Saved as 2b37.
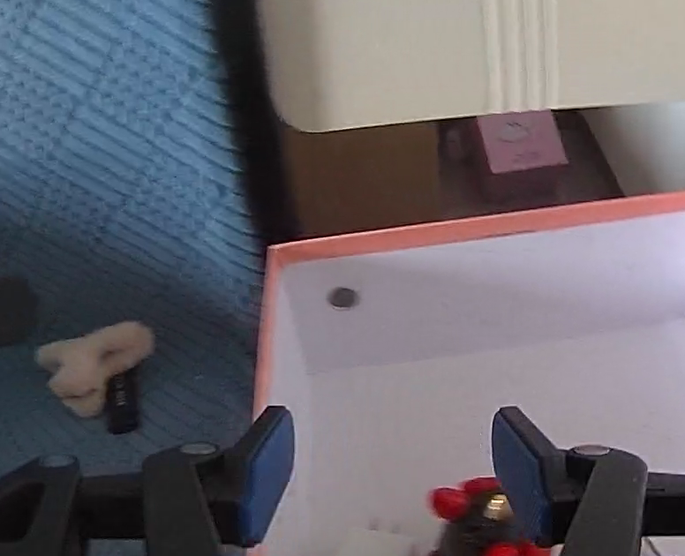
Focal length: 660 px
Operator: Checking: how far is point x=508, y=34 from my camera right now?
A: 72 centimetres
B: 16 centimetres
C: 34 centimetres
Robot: C
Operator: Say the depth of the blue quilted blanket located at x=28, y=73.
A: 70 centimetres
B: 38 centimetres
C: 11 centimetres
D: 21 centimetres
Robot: B
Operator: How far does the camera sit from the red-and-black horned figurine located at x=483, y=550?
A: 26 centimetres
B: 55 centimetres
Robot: A
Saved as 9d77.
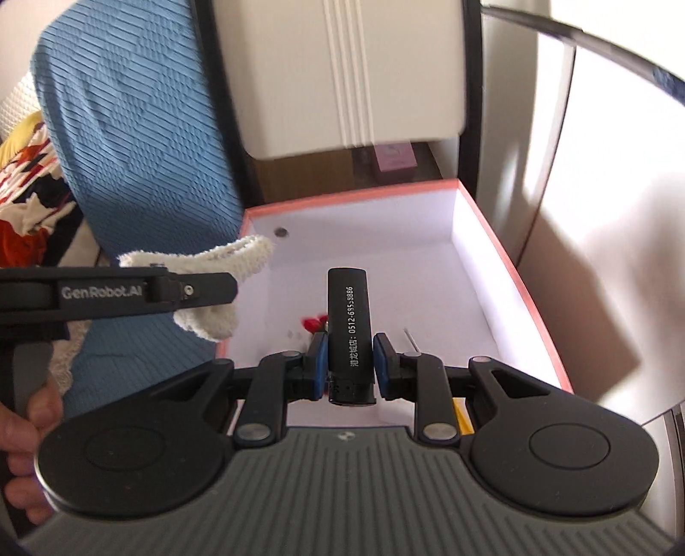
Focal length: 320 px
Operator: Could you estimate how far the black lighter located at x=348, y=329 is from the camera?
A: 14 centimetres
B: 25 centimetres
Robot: A
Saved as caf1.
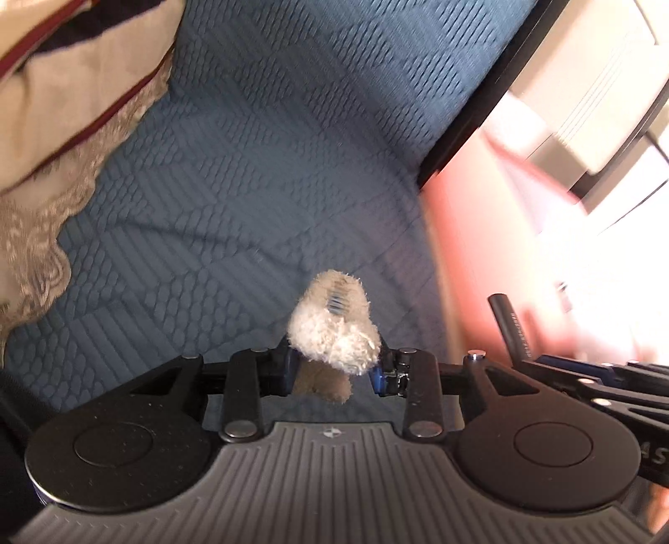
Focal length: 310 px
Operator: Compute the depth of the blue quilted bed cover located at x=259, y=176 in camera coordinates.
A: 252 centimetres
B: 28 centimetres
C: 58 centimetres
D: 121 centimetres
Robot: B
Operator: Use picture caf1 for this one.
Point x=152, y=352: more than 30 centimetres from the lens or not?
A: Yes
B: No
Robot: B
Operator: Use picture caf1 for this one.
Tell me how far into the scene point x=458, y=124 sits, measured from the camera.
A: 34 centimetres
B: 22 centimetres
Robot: A
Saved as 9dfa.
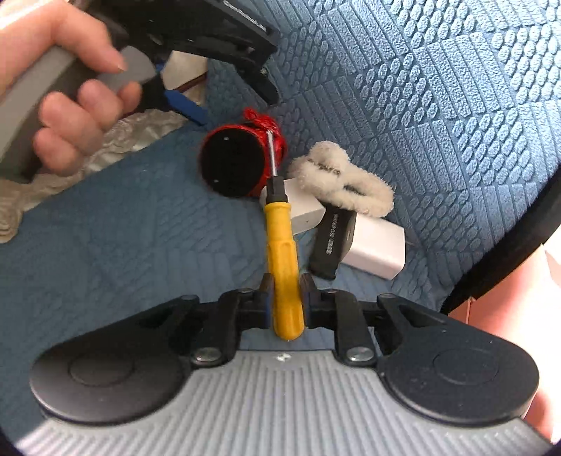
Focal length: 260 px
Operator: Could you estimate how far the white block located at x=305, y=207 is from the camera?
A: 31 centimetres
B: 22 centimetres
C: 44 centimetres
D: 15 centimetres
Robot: B
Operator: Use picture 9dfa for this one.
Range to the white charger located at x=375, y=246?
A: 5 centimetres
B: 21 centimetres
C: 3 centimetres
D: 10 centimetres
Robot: B
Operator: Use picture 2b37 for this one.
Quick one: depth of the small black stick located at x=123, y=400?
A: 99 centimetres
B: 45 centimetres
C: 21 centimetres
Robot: B
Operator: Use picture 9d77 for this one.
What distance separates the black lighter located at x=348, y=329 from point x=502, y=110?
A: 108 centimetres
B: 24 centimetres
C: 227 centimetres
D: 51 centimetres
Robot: D
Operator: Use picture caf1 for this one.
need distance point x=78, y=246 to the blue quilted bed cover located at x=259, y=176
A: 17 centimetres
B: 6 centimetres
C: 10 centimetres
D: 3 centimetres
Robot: A
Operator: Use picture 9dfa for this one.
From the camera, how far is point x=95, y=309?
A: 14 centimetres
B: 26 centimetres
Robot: A
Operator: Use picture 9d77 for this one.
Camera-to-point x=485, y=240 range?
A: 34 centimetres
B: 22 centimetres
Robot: A
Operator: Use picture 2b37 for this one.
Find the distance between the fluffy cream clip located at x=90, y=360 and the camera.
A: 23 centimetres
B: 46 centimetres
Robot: B
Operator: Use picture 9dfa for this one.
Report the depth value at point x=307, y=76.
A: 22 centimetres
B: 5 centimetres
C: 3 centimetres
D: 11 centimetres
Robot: A
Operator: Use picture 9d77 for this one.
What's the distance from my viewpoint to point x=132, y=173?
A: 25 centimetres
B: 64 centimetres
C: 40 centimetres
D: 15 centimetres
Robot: C
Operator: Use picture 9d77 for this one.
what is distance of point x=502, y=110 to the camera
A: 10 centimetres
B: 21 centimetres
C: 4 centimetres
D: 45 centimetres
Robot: D
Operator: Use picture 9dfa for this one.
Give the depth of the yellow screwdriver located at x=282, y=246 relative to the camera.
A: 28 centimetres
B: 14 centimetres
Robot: B
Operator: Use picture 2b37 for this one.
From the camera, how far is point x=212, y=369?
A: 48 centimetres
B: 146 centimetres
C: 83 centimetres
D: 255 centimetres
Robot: A
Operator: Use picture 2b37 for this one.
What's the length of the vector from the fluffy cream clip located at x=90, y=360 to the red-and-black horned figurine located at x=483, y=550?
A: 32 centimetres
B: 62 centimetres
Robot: A
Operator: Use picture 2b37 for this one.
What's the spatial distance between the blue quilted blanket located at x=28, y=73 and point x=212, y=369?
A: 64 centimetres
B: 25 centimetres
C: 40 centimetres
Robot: B
